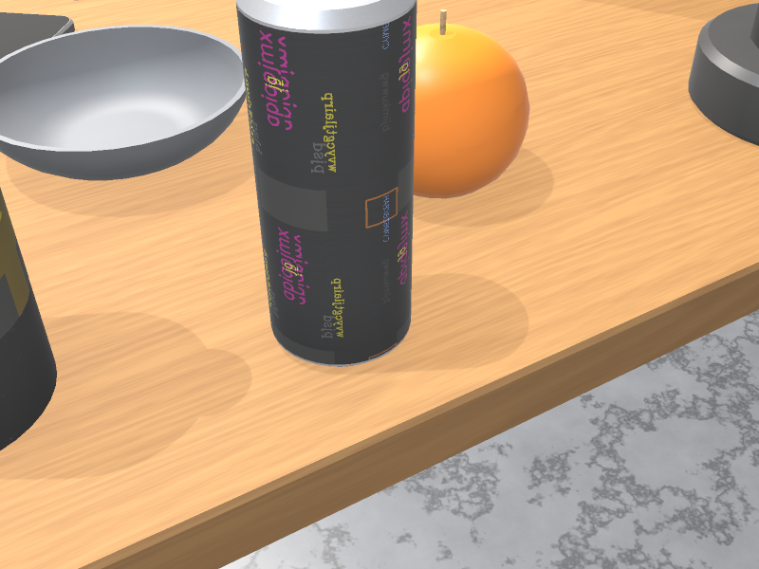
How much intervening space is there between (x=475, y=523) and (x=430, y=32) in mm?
819

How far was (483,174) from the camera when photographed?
38.8 centimetres

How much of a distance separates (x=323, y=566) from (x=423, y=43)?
800mm

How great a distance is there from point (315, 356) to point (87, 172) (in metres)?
0.148

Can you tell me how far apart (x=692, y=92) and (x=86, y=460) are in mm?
357

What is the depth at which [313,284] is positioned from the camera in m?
0.303

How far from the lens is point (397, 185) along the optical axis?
0.289m

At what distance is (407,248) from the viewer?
0.313 m

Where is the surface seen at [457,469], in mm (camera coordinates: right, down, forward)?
(100, 236, 1159)

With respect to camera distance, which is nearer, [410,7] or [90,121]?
[410,7]

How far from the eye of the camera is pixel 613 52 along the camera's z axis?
53.7 cm

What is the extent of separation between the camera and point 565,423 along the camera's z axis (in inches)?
48.03

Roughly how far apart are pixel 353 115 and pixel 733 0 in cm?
43.4

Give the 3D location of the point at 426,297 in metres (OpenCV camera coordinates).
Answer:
(0.019, 0.005, 0.361)

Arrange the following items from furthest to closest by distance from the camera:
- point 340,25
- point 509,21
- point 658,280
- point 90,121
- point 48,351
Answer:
point 509,21 → point 90,121 → point 658,280 → point 48,351 → point 340,25

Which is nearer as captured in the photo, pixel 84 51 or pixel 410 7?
pixel 410 7

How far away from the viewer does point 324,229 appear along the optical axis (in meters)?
0.288

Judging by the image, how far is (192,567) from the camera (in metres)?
0.290

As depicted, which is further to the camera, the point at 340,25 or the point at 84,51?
the point at 84,51

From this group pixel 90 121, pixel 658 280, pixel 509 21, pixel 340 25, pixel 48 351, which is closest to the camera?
pixel 340 25

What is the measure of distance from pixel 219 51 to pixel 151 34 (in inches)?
1.73

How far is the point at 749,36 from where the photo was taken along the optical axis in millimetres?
469

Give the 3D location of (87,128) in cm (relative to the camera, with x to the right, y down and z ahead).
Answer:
(-14.8, -7.9, 46.2)
